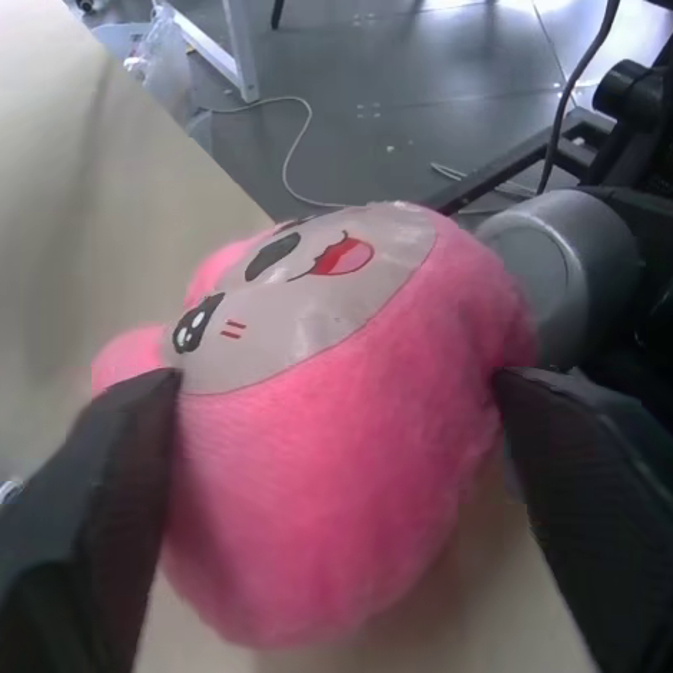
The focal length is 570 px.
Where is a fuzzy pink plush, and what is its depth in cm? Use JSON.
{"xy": [330, 457], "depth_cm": 8.2}
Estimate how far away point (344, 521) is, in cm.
8.2
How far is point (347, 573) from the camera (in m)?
0.084
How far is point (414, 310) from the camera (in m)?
0.090
